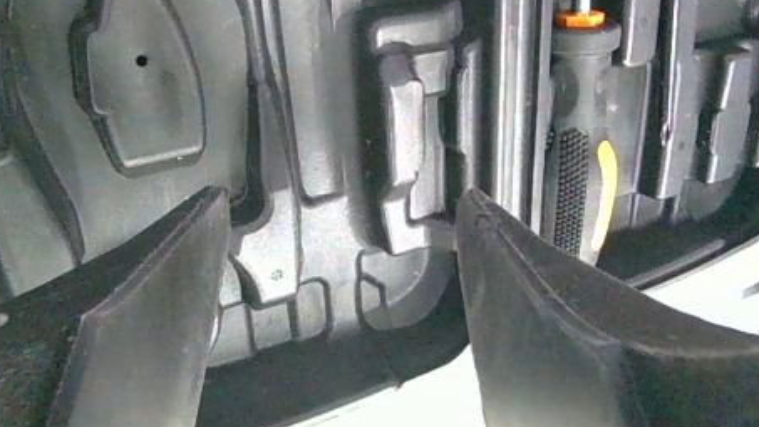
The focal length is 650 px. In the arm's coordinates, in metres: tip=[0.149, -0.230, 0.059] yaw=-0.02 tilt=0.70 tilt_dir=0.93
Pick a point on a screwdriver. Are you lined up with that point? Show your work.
Screwdriver: at (580, 156)
Going straight down, the gripper lands at: (283, 152)
Error right in the picture ≈ 0.094 m
Error up in the picture ≈ -0.011 m
Picture right, in the arm's axes = (cos(yaw), sin(yaw)) = (cos(-0.02), sin(-0.02)) = (1.000, -0.020)
Picture up, in the arm's axes = (-sin(yaw), cos(yaw)) = (0.020, 1.000)
Move = error right × picture right + error up × picture up = 0.094 × (1.000, -0.020) + (-0.011) × (0.020, 1.000) = (0.094, -0.013) m
New position = tip + move = (0.149, -0.230) + (0.094, -0.013) = (0.243, -0.243) m
Length of the move = √(0.094² + (-0.013)²) = 0.095 m
Lined up (within 0.02 m)? 0.095 ≥ 0.02, so no
